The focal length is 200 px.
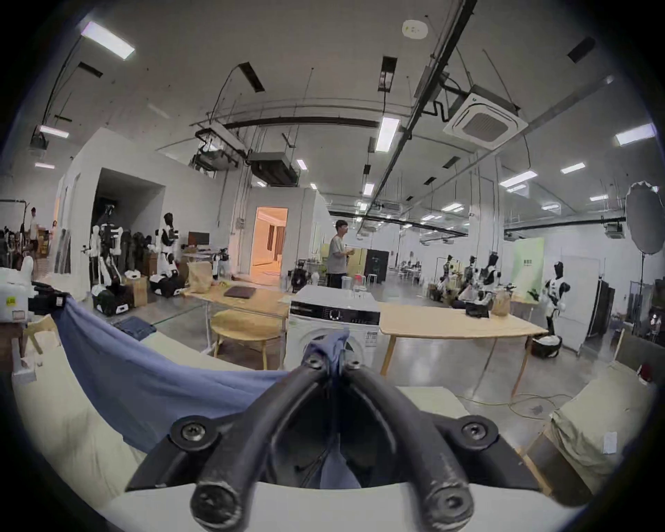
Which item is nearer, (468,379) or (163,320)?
(468,379)

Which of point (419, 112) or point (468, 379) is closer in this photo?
point (468, 379)

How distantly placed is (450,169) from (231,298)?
8453mm

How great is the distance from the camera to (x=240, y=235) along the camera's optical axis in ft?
19.24

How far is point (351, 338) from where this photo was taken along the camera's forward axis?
3.894 ft

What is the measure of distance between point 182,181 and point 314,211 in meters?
4.03

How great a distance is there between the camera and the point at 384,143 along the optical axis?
3264 mm

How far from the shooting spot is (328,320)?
1.17 meters

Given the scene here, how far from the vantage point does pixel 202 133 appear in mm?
3107

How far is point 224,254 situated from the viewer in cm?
346.9

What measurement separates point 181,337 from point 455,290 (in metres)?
6.24

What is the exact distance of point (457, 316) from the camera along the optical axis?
153.6cm

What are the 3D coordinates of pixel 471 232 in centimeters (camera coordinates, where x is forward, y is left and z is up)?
(517.5, -439.0, 106.4)

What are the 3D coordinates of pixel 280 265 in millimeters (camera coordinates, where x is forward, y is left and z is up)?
(6355, 1721, 38)

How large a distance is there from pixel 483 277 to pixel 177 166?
7.39m

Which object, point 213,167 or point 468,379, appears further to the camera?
point 213,167

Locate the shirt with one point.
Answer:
[144, 374]

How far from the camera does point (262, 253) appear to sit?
249.17 inches
